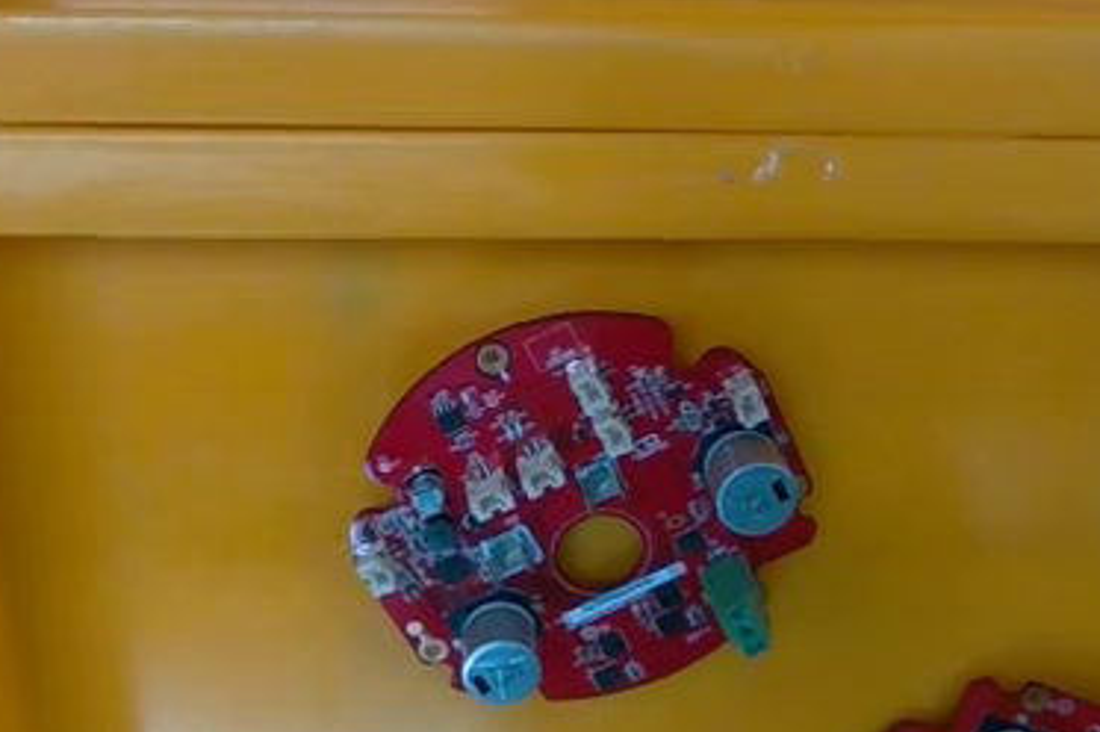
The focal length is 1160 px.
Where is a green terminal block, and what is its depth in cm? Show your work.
Location: (732, 588)
Edges: (716, 562), (764, 650)
Apparent size = √((764 - 716)² + (650 - 562)²) = 100 px
True size ≈ 2.1 cm
Depth = focal length × true size / apparent size = 1160 × 2.1 / 100 = 24.4 cm
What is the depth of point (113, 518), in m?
0.245
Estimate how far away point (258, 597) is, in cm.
25.2
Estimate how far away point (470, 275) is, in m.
0.232
